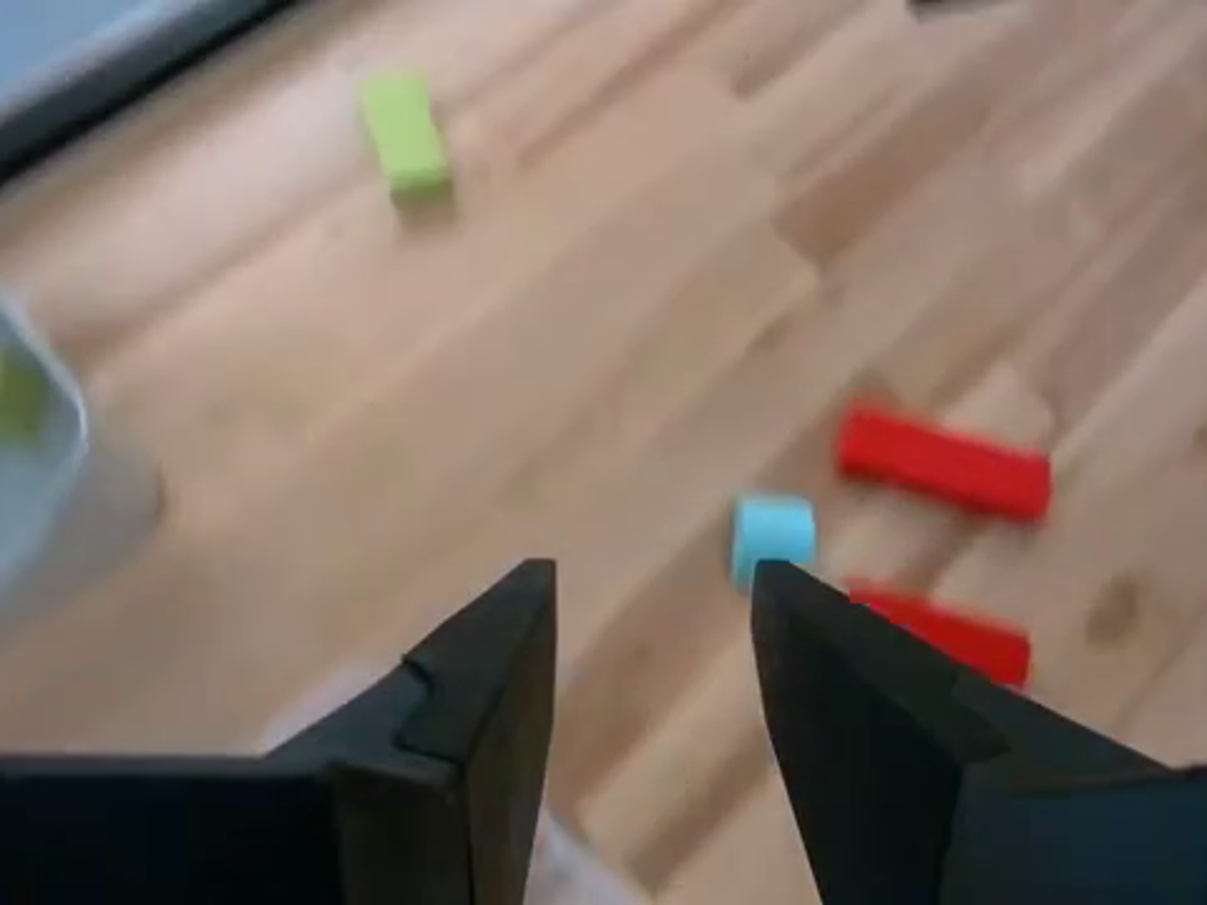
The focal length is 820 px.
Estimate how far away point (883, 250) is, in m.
0.392
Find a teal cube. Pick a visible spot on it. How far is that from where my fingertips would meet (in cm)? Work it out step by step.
Where the fingertips would meet: pixel (669, 602), depth ≈ 11.0 cm
Teal cube: pixel (773, 534), depth ≈ 33.0 cm
Forward = object depth − fingertip depth = 33.0 − 11.0 = 22.0 cm
Right of the fingertips ≈ 6.2 cm
Down from the fingertips ≈ 1.1 cm
Total distance = √(forward² + right² + down²) = √(22.0² + 6.2² + 1.1²) = 22.9 cm
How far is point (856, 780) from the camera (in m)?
0.077
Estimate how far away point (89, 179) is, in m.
0.361
